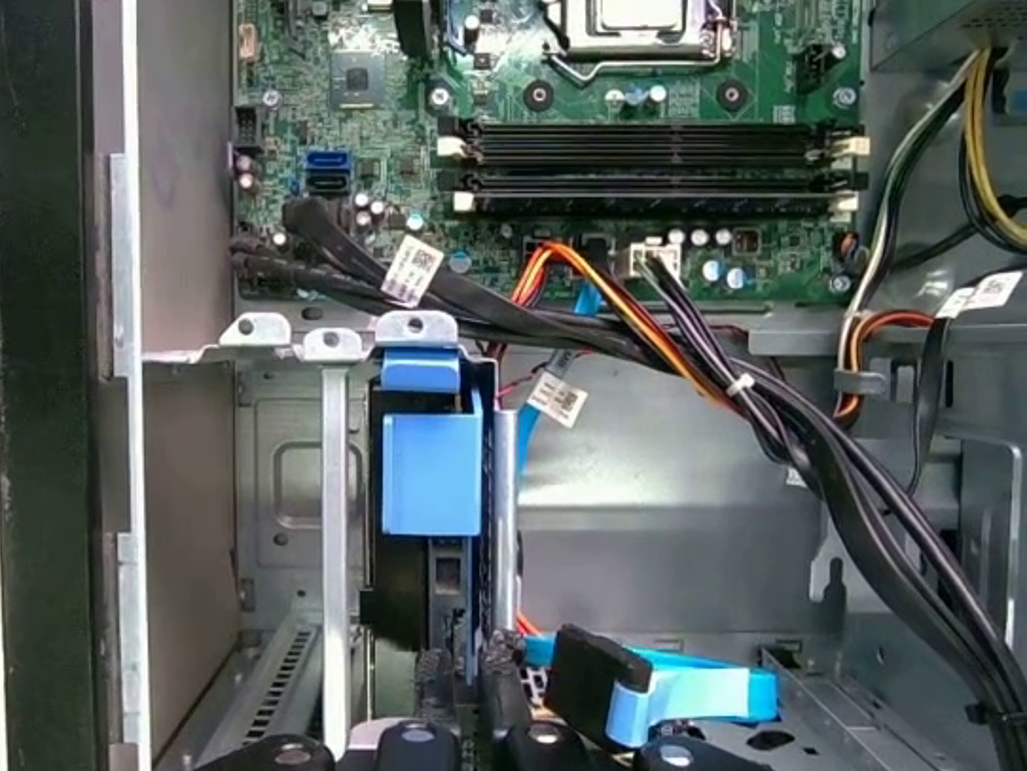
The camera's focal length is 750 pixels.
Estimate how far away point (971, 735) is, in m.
0.237
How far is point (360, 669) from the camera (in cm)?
16.9
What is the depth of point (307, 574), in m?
0.318
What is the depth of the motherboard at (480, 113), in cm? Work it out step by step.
True span ≈ 24.3 cm
Edge pixels: (234, 113), (859, 113)
Apparent span = 859 − 234 = 625 px
Depth = focal length × true span ÷ apparent span = 750 × 24.3 ÷ 625 = 29.2 cm
